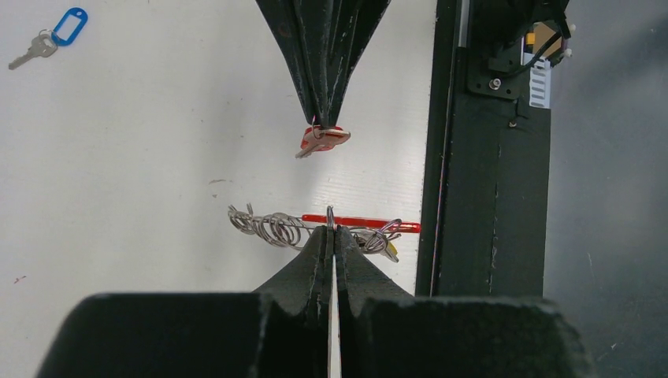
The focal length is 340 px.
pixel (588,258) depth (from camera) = 41.4cm
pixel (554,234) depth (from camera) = 41.2cm
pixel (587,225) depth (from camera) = 41.9cm
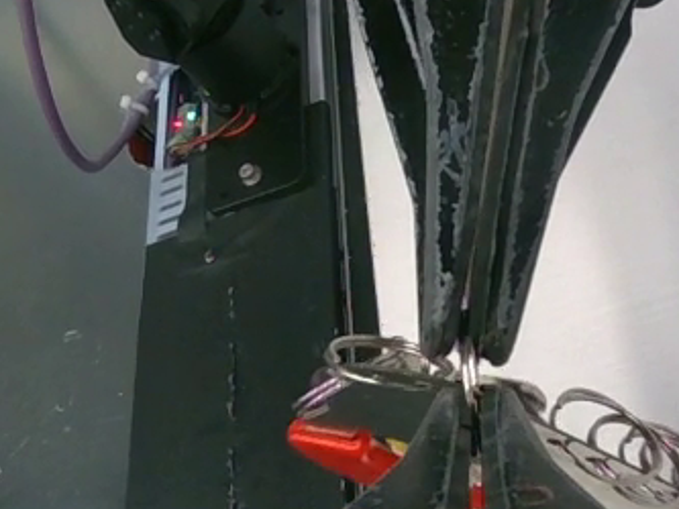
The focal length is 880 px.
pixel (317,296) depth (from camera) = 49.3cm
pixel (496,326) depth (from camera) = 13.3cm
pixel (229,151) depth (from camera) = 57.4cm
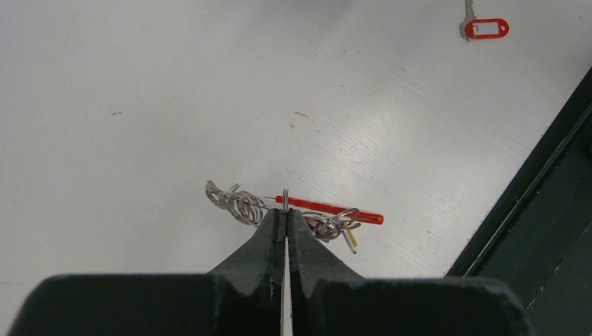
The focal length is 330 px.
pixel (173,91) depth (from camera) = 38.6cm
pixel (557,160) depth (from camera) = 37.2cm
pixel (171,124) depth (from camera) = 38.3cm
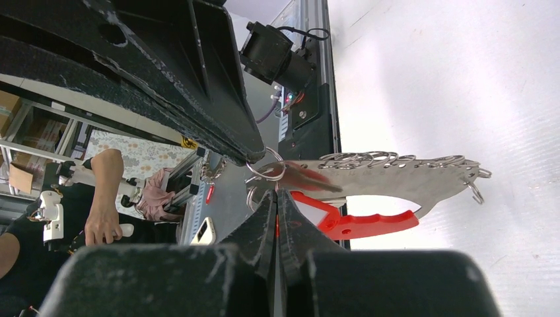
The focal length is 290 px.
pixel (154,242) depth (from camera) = 103.9cm
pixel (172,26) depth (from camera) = 12.9cm
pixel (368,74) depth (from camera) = 42.2cm
